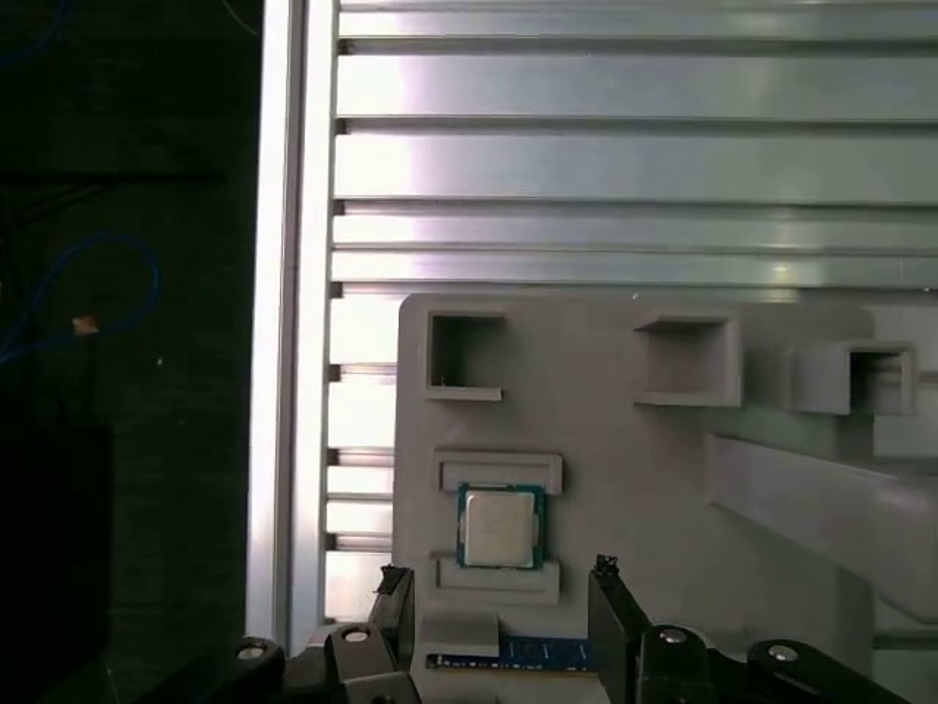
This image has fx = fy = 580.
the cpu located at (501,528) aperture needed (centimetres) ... 3.8
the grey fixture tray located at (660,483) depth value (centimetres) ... 26.4
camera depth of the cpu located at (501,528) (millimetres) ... 251
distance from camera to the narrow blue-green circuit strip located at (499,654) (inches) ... 9.7
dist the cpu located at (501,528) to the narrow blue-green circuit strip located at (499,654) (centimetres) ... 5.3
